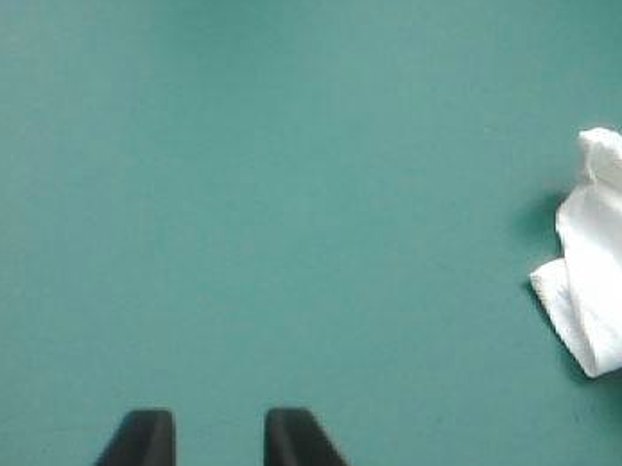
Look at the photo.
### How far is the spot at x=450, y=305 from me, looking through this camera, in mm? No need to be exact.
570 mm

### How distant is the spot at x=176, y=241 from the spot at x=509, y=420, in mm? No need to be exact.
227 mm

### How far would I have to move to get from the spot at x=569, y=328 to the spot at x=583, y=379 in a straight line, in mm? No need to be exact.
32 mm

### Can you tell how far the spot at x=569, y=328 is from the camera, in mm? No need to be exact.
572 mm

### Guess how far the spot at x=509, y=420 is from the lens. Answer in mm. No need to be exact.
536 mm

